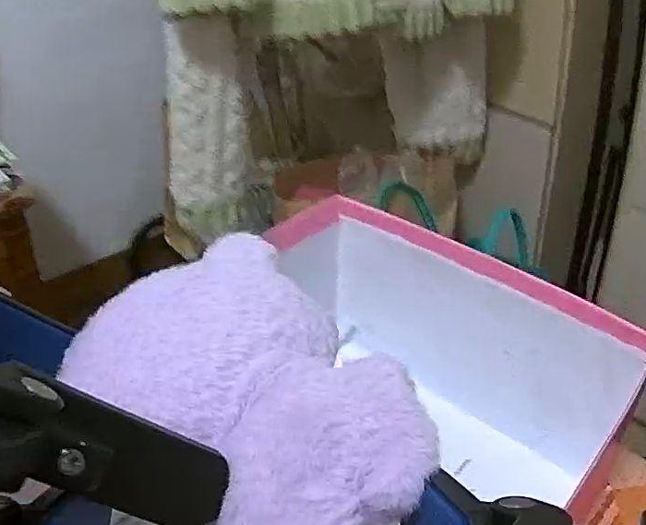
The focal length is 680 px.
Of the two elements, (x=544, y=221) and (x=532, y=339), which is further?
(x=544, y=221)

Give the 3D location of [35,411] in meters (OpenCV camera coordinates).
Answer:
(-0.042, 0.021, 0.092)

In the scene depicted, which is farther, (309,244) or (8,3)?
(8,3)

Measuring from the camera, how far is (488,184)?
129.4 cm

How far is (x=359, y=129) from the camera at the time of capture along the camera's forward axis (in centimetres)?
140.8

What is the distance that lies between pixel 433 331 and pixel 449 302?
0.026 meters

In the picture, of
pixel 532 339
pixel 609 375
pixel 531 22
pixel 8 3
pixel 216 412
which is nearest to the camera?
pixel 216 412

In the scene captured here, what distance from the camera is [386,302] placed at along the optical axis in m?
0.415

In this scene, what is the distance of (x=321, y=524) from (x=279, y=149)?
139.4 cm

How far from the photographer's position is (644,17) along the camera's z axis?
888mm

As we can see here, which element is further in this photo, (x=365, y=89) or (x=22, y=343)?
(x=365, y=89)

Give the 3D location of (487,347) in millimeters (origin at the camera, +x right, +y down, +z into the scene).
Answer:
(92, 46, 372)

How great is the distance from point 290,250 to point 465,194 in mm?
1009

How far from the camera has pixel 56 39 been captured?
130.4 centimetres

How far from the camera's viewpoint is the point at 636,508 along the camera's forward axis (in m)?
0.345

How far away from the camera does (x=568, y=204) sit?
123.8 centimetres

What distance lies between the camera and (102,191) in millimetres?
1532

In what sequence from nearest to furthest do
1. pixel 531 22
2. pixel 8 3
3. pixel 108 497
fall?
pixel 108 497, pixel 531 22, pixel 8 3

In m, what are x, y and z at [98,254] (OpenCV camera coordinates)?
(-0.539, -0.024, 1.596)

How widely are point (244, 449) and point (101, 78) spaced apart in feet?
4.695

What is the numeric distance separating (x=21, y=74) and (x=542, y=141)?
102.4 centimetres

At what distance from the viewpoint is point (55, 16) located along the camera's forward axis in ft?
4.205

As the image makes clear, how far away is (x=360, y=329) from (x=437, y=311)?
0.068 metres
